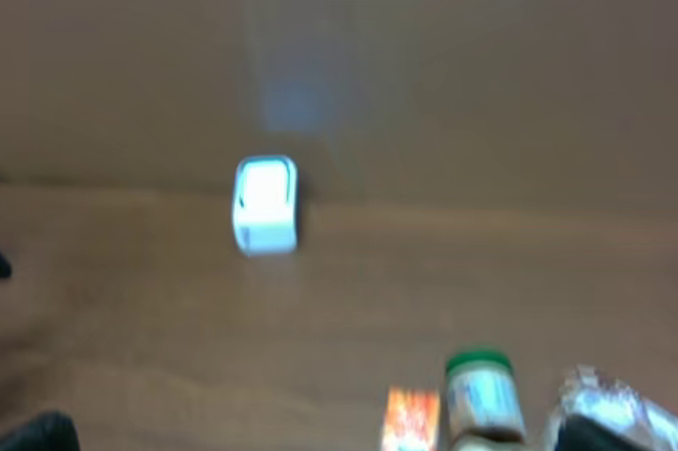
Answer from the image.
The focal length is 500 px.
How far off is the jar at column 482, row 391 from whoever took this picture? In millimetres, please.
448 millimetres.
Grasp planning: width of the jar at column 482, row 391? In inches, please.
2.4 inches.
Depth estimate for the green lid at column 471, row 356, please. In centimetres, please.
48.2 centimetres.
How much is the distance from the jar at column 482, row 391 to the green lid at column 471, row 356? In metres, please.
0.042 metres.
